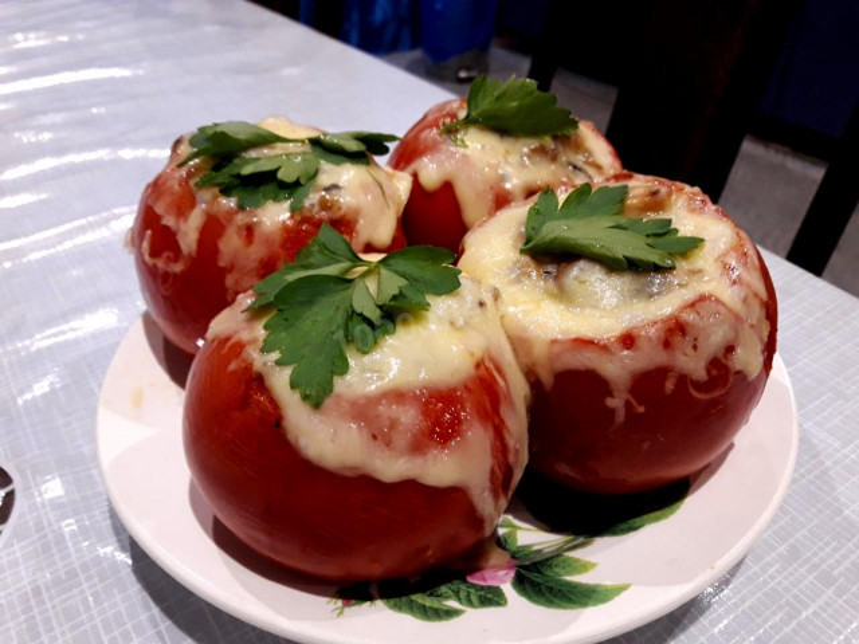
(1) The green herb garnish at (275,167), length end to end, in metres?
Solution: I'd guess 0.056m.
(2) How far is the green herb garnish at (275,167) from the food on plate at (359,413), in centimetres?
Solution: That's roughly 9.3cm.
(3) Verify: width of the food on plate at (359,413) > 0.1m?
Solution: No.
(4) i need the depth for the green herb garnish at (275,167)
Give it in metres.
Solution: Depth: 0.323m.
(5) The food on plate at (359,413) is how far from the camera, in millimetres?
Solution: About 258mm from the camera.
